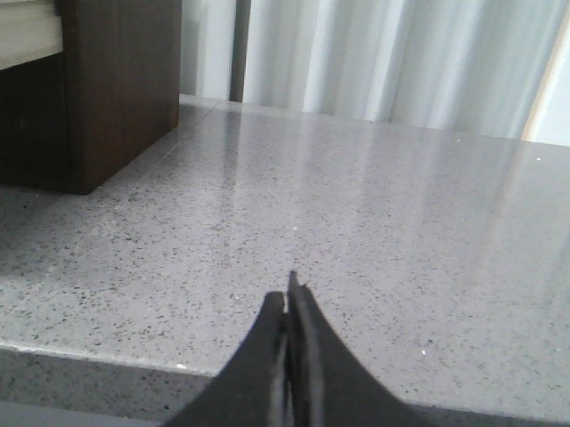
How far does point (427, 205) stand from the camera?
0.450m

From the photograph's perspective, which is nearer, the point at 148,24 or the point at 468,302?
the point at 468,302

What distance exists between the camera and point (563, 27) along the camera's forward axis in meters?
0.704

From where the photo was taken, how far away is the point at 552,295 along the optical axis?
0.318 meters

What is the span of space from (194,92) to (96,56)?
458 millimetres

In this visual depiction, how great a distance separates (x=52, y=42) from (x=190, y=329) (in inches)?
8.58

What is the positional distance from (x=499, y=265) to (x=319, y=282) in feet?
0.517

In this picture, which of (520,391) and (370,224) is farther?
(370,224)

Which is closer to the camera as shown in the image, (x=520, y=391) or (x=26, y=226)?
(x=520, y=391)

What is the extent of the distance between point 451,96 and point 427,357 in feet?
2.073

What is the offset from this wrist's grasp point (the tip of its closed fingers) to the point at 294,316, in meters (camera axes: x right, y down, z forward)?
(0.000, -0.007, -0.020)

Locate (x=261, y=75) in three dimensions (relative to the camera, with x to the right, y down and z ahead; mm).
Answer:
(-37, -224, 770)

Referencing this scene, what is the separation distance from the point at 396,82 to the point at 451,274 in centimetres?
51.8

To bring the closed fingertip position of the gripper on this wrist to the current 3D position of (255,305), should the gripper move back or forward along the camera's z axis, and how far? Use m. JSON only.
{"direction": "forward", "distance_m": 0.148}

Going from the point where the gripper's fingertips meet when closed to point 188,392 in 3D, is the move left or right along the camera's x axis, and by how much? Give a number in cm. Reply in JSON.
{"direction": "left", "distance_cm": 4.9}

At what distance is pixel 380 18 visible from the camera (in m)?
0.715

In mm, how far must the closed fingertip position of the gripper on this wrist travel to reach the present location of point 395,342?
155

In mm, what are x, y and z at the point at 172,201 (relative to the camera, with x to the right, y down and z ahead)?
(-95, -1, 378)

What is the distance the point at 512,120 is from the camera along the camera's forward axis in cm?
77.5

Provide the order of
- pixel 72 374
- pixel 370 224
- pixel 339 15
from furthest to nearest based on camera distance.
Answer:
1. pixel 339 15
2. pixel 370 224
3. pixel 72 374

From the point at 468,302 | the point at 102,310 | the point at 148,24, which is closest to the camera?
the point at 102,310

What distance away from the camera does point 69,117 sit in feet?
1.106

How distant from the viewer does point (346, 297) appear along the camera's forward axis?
0.284 m

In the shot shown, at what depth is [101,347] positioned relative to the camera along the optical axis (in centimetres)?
22.0

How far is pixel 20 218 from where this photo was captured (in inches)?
12.66

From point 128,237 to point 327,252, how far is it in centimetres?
14.6

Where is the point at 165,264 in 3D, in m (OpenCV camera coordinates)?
(-0.078, 0.041, 0.291)
